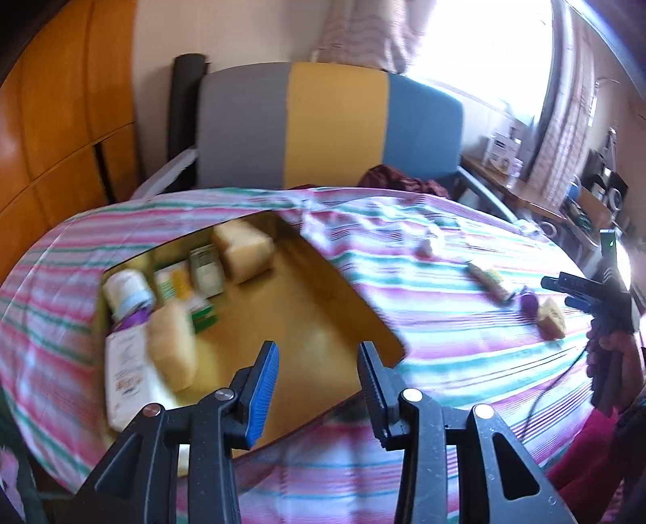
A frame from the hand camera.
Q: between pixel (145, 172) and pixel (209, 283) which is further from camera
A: Pixel (145, 172) is further.
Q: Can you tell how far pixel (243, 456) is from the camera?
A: Maybe 0.17 m.
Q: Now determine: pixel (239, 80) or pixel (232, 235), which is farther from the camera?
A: Pixel (239, 80) is the more distant one.
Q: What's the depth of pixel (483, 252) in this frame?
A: Roughly 0.43 m.
